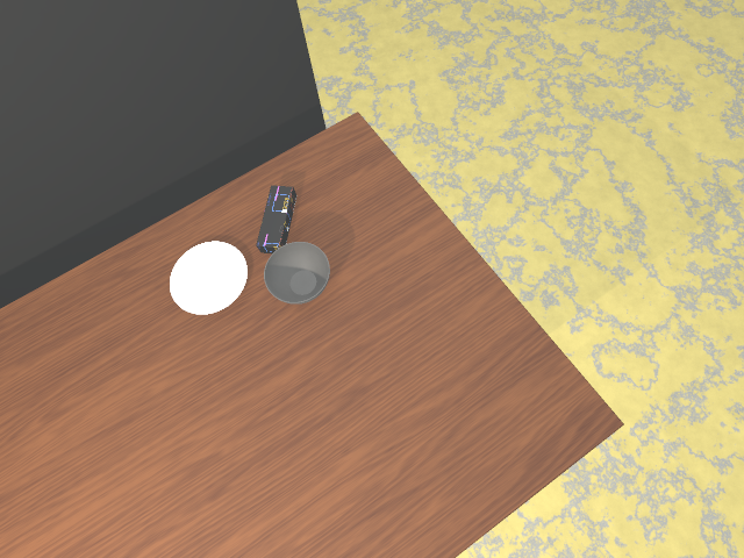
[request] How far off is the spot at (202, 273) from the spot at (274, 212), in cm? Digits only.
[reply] 17
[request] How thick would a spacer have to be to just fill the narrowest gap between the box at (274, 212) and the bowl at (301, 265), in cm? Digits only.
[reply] 2
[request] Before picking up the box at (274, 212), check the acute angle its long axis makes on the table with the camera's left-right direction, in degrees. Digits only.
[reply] 83
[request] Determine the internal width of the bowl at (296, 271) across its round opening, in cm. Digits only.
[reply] 11
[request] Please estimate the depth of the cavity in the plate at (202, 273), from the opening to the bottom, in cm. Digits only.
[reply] 1
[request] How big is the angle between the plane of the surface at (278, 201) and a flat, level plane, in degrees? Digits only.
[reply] 0
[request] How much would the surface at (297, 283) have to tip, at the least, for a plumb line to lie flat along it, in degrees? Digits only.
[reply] 89
